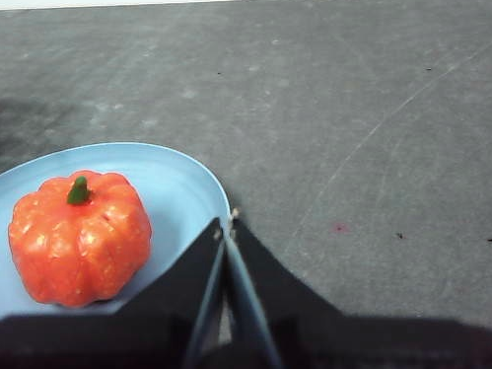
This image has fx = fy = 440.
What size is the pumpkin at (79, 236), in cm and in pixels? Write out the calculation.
True size: about 7.5 cm
Endpoints: (64, 178), (97, 300)
Apparent size = sqrt((97 - 64)^2 + (300 - 178)^2) = 126 px
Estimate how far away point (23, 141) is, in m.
0.423
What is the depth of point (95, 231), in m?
0.233
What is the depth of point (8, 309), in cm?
26.1
